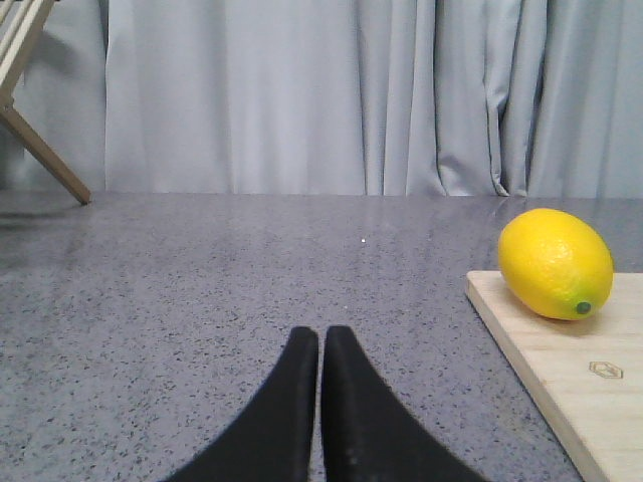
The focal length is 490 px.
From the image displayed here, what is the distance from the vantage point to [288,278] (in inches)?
17.10

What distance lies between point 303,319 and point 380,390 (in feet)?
0.92

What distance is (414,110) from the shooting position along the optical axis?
0.68m

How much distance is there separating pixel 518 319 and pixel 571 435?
0.331 feet

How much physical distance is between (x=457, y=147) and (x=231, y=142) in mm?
322

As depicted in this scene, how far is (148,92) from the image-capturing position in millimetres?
675

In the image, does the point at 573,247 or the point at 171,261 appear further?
the point at 171,261

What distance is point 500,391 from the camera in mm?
285

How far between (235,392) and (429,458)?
0.23 metres

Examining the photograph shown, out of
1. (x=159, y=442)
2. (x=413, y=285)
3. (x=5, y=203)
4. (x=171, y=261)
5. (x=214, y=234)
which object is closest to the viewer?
(x=159, y=442)

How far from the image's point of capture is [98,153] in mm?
706

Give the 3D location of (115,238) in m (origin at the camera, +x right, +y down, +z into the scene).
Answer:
(-0.221, 0.019, 0.531)

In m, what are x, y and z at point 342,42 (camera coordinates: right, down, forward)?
(0.027, -0.237, 0.662)

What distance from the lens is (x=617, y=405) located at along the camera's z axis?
0.807ft

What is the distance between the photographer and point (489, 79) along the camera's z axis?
65.5 centimetres

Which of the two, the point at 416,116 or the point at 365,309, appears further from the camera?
the point at 416,116

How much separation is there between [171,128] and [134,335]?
41.7 cm

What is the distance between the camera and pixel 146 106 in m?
0.68

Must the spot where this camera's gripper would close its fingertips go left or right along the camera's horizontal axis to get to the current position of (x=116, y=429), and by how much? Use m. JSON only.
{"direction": "left", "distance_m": 0.104}

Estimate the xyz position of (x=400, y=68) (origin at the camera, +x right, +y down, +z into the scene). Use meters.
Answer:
(0.104, -0.202, 0.661)

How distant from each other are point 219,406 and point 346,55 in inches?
20.44

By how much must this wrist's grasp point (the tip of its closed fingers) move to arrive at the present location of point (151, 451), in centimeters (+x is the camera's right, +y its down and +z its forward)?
(-8.1, 7.7, 12.3)

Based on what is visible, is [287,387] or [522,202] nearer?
[287,387]

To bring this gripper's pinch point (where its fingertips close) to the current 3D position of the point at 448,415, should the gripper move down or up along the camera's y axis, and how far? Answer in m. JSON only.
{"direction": "down", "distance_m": 0.070}

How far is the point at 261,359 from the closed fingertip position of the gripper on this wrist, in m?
0.21

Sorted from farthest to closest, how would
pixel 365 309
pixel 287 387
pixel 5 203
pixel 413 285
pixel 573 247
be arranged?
pixel 5 203, pixel 413 285, pixel 365 309, pixel 573 247, pixel 287 387

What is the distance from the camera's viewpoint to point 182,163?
0.71 metres
